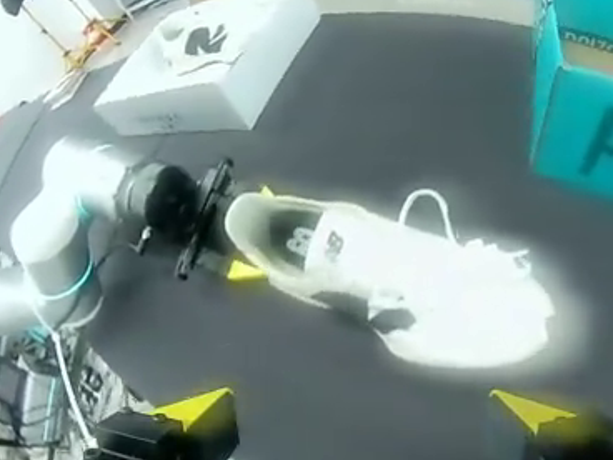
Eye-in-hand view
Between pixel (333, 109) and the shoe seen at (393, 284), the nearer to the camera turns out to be the shoe seen at (393, 284).
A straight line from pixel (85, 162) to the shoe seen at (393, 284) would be 41 cm long.
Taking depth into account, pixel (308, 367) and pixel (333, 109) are 33 cm apart.
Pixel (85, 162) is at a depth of 40 cm.
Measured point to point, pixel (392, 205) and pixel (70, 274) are 41 cm apart.
